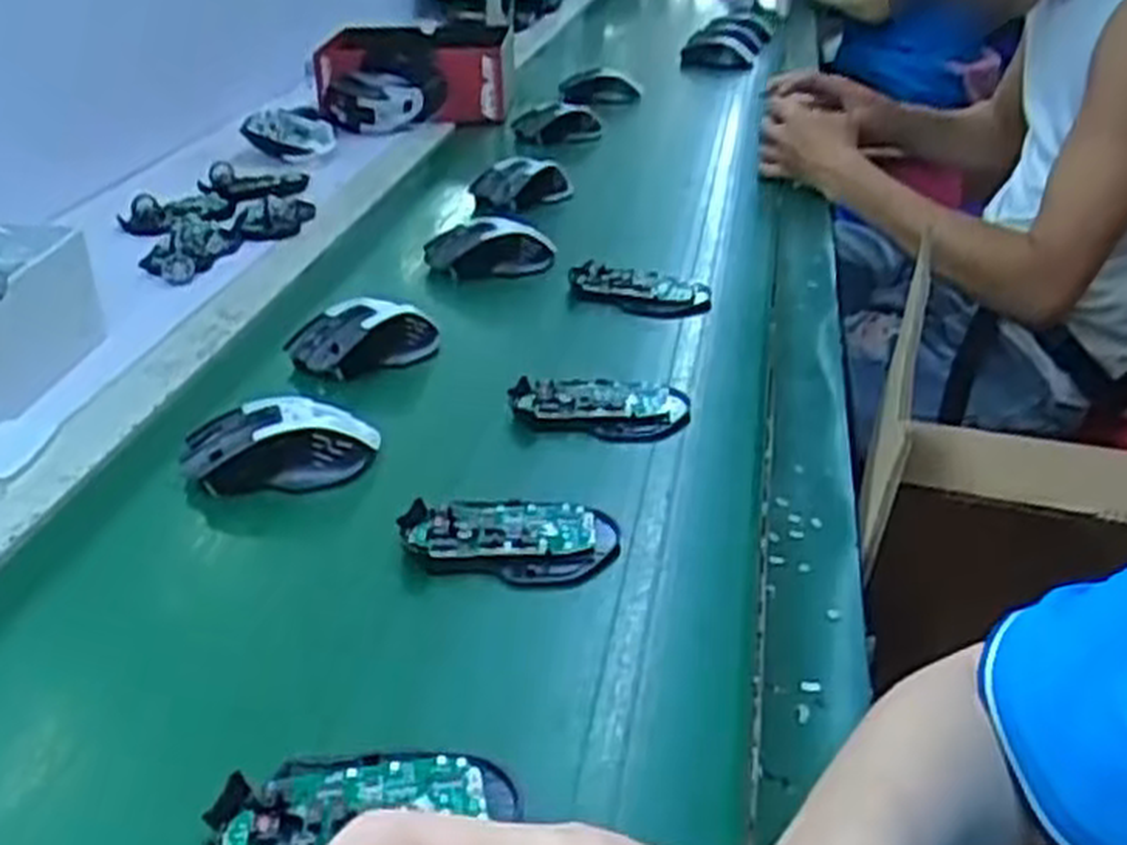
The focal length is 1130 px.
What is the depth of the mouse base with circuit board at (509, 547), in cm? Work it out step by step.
Edges: (401, 542), (620, 544)
Actual span ≈ 11.8 cm
Apparent span = √((620 − 401)² + (544 − 542)²) = 219 px
Distance = focal length × actual span / apparent span = 1130 × 11.8 / 219 = 60.9 cm
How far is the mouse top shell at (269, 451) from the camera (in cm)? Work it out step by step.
Edges: (184, 448), (381, 440)
Actual span ≈ 12.0 cm
Apparent span = √((381 − 184)² + (448 − 440)²) = 197 px
Distance = focal length × actual span / apparent span = 1130 × 12.0 / 197 = 68.8 cm
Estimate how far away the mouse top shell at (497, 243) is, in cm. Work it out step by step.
Edges: (423, 254), (556, 248)
Actual span ≈ 11.6 cm
Apparent span = √((556 − 423)² + (254 − 248)²) = 133 px
Distance = focal length × actual span / apparent span = 1130 × 11.6 / 133 = 98.6 cm
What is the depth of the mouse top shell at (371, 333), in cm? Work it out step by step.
Edges: (288, 355), (435, 322)
Actual span ≈ 11.0 cm
Apparent span = √((435 − 288)² + (355 − 322)²) = 151 px
Distance = focal length × actual span / apparent span = 1130 × 11.0 / 151 = 82.3 cm
